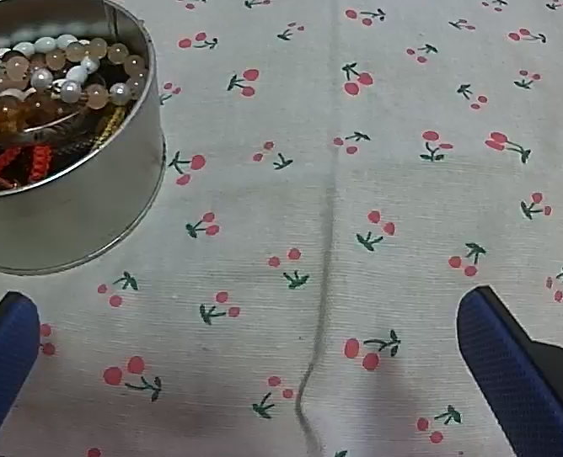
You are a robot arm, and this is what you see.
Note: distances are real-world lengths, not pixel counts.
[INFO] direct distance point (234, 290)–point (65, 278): 2.2 inches
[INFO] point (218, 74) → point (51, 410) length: 5.7 inches
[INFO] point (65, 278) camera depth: 6.4 inches
